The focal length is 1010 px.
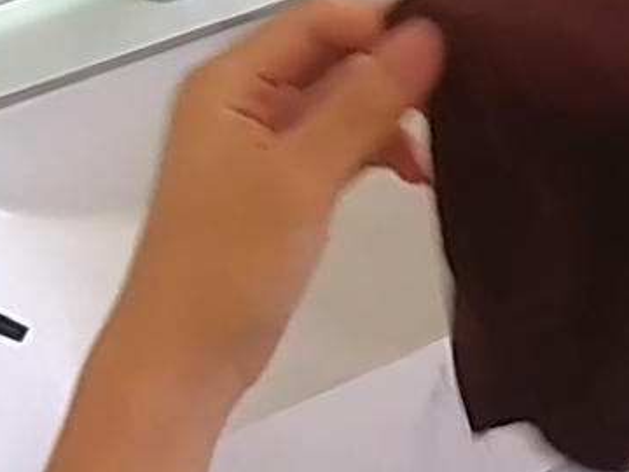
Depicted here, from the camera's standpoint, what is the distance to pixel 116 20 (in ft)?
2.42

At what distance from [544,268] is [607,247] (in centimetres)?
2.3

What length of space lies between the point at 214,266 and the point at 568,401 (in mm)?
176

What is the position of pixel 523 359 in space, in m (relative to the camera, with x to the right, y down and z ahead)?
(0.079, 0.047, 0.384)

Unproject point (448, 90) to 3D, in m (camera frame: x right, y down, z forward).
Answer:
(0.038, -0.041, 0.283)

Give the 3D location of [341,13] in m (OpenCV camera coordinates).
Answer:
(0.008, -0.064, 0.288)

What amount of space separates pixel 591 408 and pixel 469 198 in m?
0.12

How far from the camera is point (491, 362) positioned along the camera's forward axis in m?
0.39

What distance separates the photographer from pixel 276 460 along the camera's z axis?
0.53m

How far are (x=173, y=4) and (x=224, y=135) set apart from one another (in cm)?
49.7

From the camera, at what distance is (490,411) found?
427 mm

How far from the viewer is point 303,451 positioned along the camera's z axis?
0.53m

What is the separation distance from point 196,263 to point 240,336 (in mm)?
25

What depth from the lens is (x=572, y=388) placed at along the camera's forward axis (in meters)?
0.39

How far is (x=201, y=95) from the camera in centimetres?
29.6

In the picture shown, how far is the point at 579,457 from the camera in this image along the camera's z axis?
0.41m

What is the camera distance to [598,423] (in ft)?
1.30

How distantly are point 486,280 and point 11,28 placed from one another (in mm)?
480
